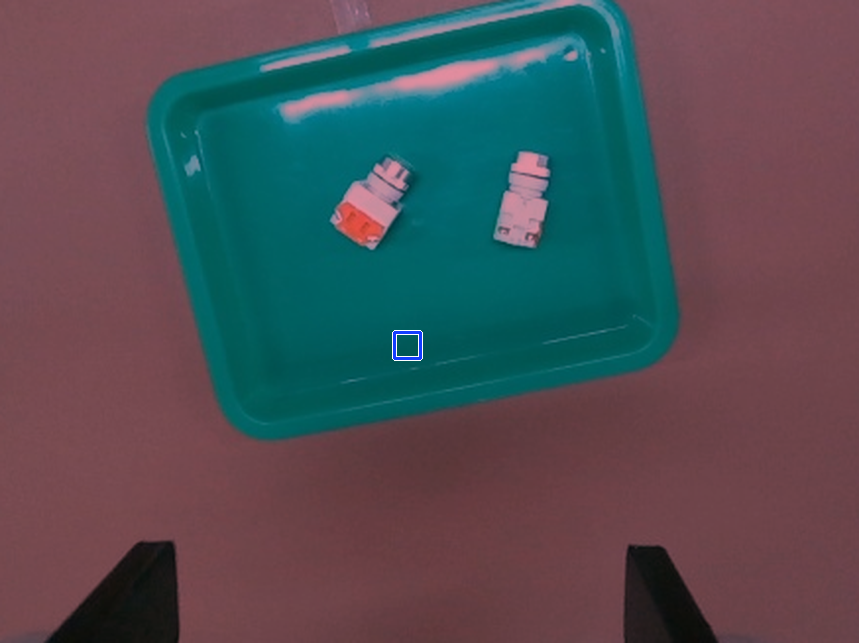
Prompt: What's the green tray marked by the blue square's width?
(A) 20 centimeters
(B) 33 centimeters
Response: B

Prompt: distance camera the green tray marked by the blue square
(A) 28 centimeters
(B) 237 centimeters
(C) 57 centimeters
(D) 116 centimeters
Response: C

